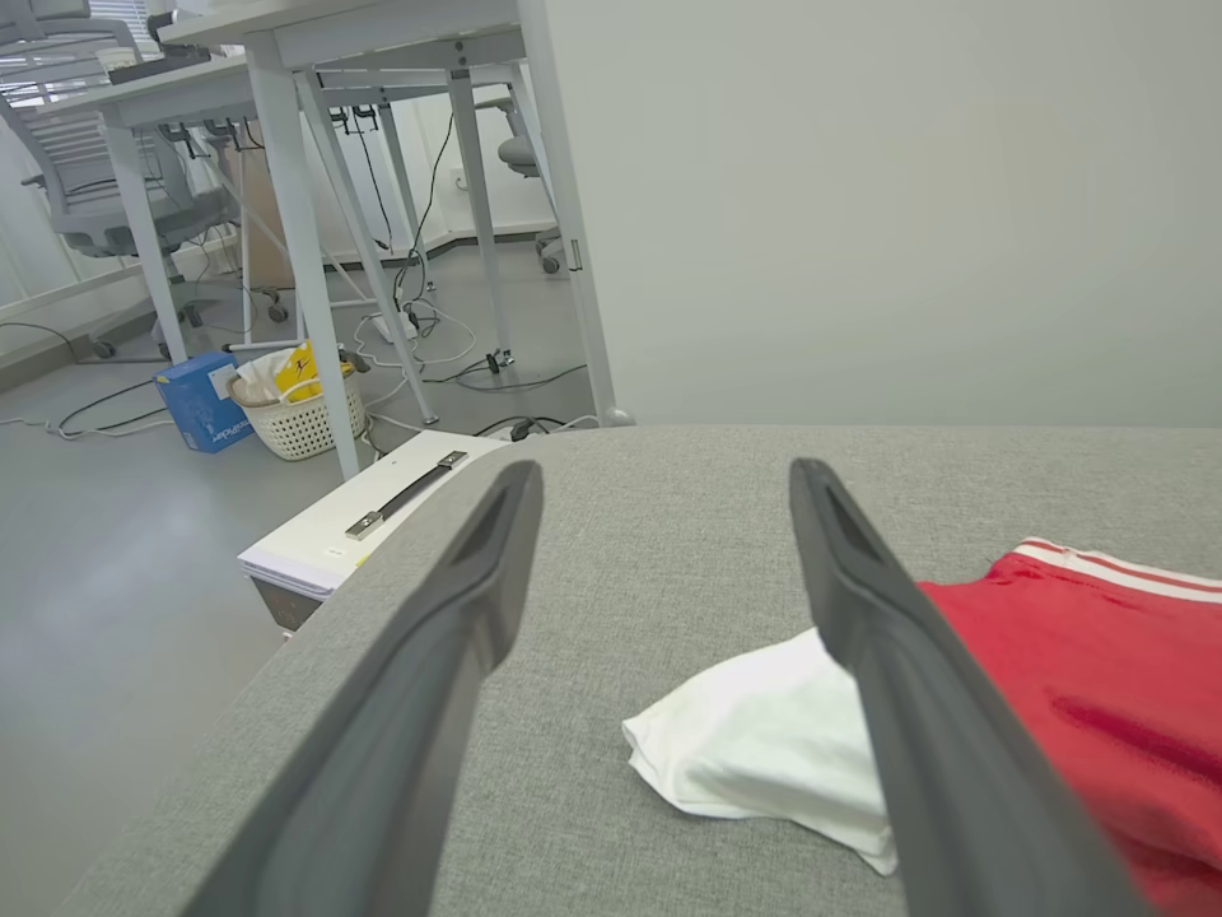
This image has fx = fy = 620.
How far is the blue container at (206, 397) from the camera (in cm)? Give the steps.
True span ≈ 21.8 cm
Opposite edges: (190, 360), (227, 446)
Span in the image = √((227 - 190)² + (446 - 360)²) = 94 px
Depth = focal length × true span / span in the image = 620 × 21.8 / 94 = 143.8 cm
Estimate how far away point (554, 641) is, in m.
0.300
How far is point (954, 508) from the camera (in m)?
0.334
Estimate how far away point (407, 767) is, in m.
0.061
